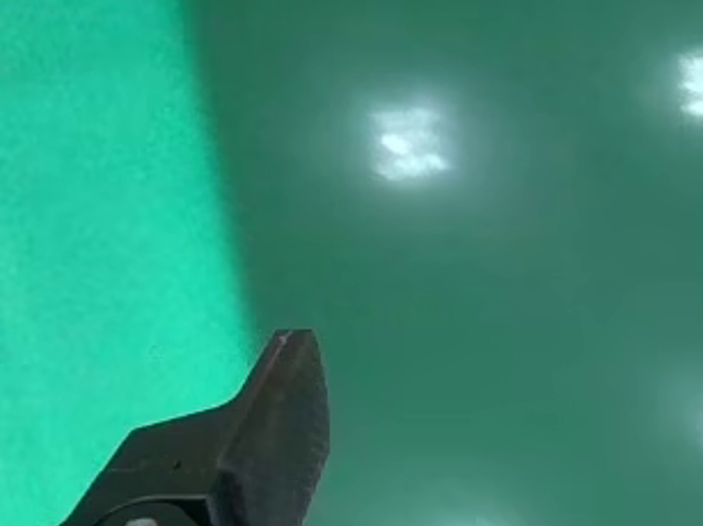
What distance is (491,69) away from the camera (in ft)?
1.831

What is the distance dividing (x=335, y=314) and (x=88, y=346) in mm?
120

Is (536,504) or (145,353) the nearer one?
(145,353)

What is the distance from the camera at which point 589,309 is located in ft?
2.039

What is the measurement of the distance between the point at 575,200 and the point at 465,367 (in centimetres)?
12.7

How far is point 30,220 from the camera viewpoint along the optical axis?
1.443 ft

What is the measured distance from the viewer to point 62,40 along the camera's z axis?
43.9 centimetres

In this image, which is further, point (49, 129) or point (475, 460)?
point (475, 460)

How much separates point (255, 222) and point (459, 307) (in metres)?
0.133

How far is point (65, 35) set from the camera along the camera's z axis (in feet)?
1.442

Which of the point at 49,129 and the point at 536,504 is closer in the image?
the point at 49,129

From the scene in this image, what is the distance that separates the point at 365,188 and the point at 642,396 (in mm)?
268

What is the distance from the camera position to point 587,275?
0.617 m

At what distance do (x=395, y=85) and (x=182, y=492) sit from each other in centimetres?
42.8

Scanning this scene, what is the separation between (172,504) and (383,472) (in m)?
0.439

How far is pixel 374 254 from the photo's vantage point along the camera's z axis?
52.8 centimetres

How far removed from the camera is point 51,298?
44.7 centimetres

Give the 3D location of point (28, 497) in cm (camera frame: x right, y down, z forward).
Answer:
(-13.0, 9.8, 45.0)

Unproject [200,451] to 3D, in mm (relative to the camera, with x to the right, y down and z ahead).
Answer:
(-17, 22, 122)

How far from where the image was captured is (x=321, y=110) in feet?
1.653

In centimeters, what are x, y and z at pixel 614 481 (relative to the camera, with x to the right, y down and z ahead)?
(17.7, 14.8, 65.1)
